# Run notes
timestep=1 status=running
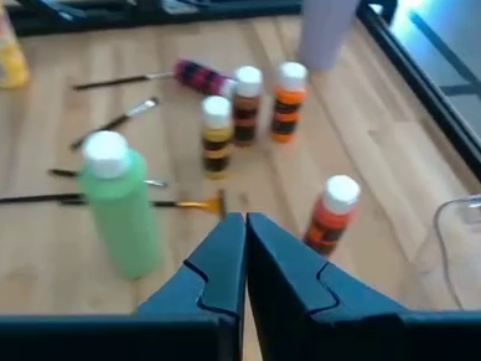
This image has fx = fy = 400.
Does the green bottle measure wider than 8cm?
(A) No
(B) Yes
(A) No

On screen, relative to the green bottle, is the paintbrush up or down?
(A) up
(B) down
(A) up

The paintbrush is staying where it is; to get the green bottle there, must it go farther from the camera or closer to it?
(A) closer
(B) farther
(B) farther

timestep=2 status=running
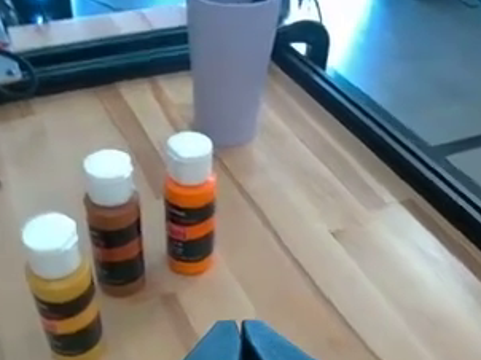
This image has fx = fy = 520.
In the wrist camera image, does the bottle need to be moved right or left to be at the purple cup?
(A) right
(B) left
(A) right

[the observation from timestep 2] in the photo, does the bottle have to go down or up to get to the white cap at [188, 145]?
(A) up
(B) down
(A) up

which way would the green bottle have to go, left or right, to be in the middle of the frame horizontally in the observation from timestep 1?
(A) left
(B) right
(B) right

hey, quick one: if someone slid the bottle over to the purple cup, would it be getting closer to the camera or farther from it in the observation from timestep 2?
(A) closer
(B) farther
(B) farther

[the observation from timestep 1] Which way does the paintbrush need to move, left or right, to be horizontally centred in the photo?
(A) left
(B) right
(B) right

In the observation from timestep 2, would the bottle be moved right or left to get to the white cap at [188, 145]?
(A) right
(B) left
(A) right

